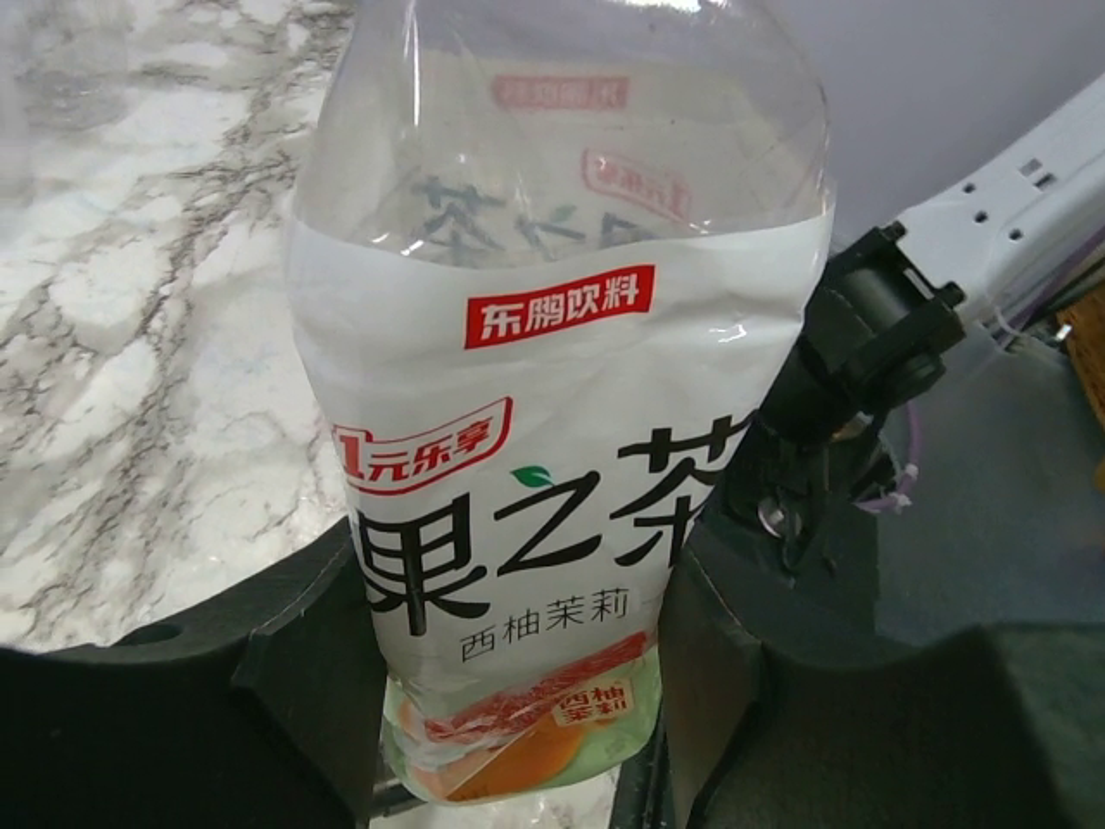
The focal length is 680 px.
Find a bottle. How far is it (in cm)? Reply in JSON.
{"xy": [561, 215], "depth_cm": 7.7}
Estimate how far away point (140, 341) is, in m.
0.341
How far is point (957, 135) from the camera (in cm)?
59.6
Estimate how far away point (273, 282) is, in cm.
39.3
